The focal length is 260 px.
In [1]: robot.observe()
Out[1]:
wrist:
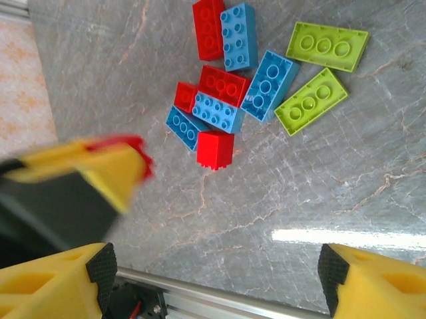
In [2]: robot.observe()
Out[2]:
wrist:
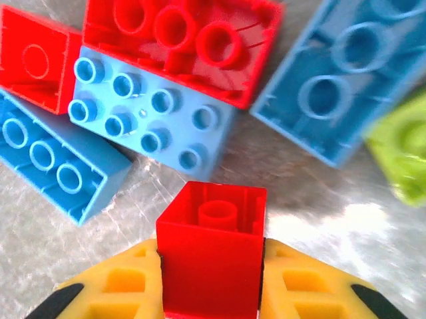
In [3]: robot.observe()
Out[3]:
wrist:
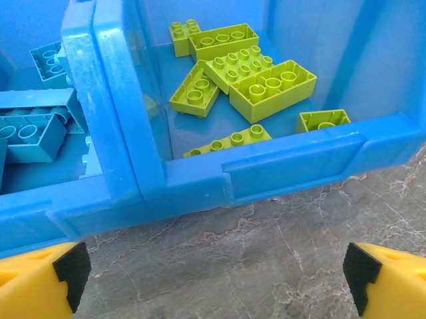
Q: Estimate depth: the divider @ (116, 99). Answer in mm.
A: ~100 millimeters.
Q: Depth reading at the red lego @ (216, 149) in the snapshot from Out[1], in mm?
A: ~300 millimeters.
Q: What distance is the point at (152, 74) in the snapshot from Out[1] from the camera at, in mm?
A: ~402 millimeters.
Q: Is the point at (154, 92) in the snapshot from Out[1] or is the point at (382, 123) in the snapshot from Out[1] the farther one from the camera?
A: The point at (154, 92) in the snapshot from Out[1].
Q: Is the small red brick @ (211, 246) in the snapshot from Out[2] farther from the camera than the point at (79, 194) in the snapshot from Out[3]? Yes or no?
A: No.
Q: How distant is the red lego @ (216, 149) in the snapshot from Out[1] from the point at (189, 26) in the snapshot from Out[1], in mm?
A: ~172 millimeters.
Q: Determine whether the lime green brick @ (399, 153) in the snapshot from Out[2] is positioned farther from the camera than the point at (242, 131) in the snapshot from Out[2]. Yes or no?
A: No.
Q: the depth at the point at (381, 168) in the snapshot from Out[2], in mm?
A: ~99 millimeters.
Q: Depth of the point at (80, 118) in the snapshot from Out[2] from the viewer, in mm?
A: ~104 millimeters.
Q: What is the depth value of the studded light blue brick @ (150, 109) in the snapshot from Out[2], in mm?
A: ~97 millimeters.
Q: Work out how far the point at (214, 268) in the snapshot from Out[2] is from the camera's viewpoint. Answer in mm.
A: ~71 millimeters.
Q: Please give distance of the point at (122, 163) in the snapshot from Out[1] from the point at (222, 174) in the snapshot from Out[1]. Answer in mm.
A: ~201 millimeters.
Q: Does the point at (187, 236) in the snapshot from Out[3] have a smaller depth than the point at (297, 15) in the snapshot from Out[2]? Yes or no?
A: No.
